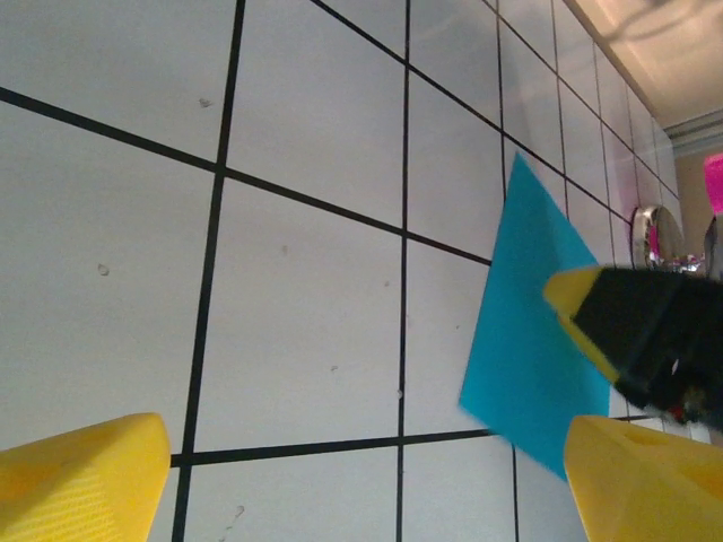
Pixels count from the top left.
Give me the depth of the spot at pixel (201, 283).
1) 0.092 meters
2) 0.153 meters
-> 2)
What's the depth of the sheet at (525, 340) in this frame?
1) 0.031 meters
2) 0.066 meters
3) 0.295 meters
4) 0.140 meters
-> 3)
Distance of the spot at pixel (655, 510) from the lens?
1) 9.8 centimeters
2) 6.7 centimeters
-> 2)
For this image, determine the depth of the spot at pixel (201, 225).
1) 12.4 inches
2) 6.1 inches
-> 2)
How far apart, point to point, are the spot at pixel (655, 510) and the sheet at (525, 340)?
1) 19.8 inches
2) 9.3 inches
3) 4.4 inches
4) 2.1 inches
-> 2)
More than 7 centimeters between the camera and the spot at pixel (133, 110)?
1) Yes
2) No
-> 1)
